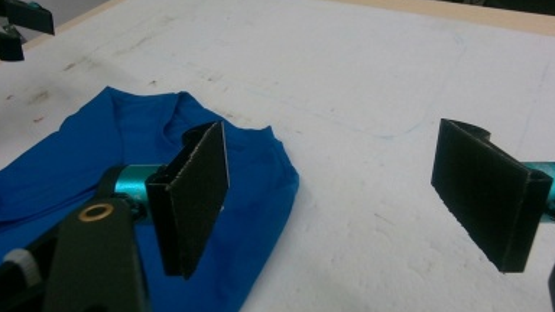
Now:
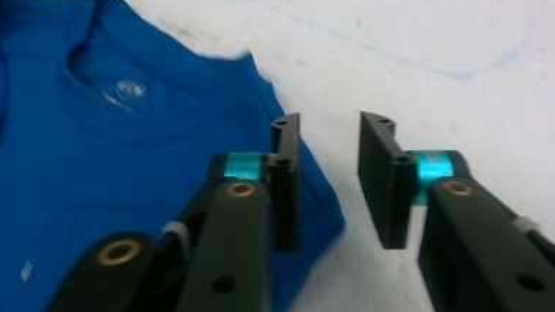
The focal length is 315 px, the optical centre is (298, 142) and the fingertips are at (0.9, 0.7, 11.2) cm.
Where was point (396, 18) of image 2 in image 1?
[354, 107]
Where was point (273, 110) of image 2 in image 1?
[282, 156]
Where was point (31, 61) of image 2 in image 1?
[137, 132]
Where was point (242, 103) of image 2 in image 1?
[265, 152]
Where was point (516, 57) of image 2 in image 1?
[419, 127]
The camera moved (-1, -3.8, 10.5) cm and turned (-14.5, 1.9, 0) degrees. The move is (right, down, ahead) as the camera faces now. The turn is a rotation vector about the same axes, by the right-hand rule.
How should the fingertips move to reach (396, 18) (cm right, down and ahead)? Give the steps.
Same point in image 1: (354, 107)
Lens distortion: small
Corrected for the turn = (354, 107) rotated by (14.5, -1.9, 0) degrees = (346, 23)
Shift in x = 346 − 396 = -50 px
Pixels from centre = 346 − 298 = 48 px
Depth = (focal length × move right − pixels from centre × move ahead) / shift = (315 × (-1) − 48 × 10.5) / (-50) = (-315 − 504) / (-50) = -819 / (-50) = 16.4 cm
Right of the camera = (x − centre x) × depth / focal length = (396 − 298) × 16.4 / 315 = 5.1 cm
Down from the camera = (y − centre y) × depth / focal length = (18 − 142) × 16.4 / 315 = -6.5 cm
Offset = (right, down, depth) − fingertips = (5.1, -6.5, 16.4) − (0.9, 0.7, 11.2) = (4.2, -7.2, 5.2) cm
Between the fingers? no
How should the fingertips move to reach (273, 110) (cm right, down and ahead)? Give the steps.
Same point in image 1: (282, 156)
Lens distortion: small
Corrected for the turn = (282, 156) rotated by (14.5, -1.9, 0) degrees = (271, 75)
Shift in y = 75 − 110 = -35 px
Pixels from centre = 75 − 142 = -67 px
Depth = (focal length × move down − pixels from centre × move ahead) / shift = (315 × (-3.8) − (-67) × 10.5) / (-35) = (-1197 − (-703.5)) / (-35) = -493.5 / (-35) = 14.1 cm
Right of the camera = (x − centre x) × depth / focal length = (273 − 298) × 14.1 / 315 = -1.1 cm
Down from the camera = (y − centre y) × depth / focal length = (110 − 142) × 14.1 / 315 = -1.4 cm
Offset = (right, down, depth) − fingertips = (-1.1, -1.4, 14.1) − (0.9, 0.7, 11.2) = (-2.0, -2.1, 2.9) cm
Between the fingers? no
